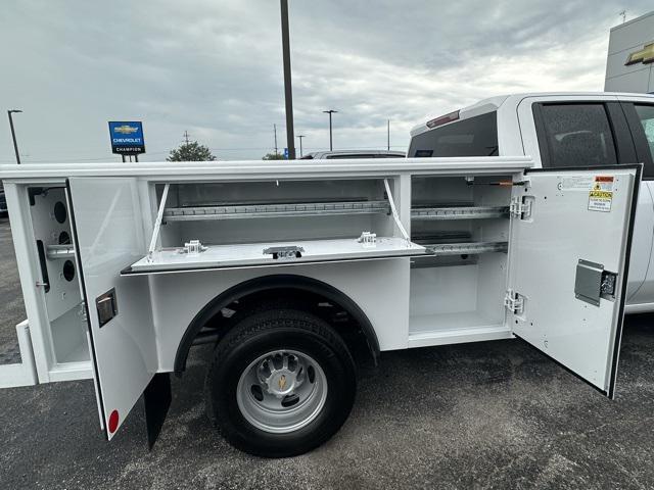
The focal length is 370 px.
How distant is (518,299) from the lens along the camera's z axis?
247 centimetres

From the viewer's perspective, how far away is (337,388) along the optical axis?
6.93ft

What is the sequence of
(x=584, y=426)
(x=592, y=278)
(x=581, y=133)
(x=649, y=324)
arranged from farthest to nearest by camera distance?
(x=649, y=324), (x=581, y=133), (x=584, y=426), (x=592, y=278)

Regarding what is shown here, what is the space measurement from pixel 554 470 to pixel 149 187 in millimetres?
2640

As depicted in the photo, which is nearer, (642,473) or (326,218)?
(642,473)

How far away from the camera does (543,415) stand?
7.94ft

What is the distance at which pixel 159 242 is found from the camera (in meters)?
2.16

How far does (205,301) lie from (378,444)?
1.32 m

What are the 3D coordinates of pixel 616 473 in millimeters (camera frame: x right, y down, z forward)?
(1509, 1189, 1940)

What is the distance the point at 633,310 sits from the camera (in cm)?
285

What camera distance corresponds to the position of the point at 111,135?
18.6 meters

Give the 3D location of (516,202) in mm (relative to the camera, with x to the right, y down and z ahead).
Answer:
(1226, -274, 2410)

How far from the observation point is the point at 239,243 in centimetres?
270

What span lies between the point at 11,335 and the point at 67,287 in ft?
8.01

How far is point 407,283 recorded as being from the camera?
90.3 inches

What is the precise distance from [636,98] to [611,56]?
9579 mm

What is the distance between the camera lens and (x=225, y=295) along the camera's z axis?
2.10 m

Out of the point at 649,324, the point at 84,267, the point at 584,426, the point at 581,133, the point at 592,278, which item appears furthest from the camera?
the point at 649,324

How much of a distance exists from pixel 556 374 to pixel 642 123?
2.06 metres

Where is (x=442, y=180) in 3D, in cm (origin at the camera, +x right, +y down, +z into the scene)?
(98, -55, 316)

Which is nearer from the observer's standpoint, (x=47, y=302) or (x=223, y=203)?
(x=47, y=302)

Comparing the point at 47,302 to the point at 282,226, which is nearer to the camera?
the point at 47,302

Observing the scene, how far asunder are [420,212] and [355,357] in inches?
58.0
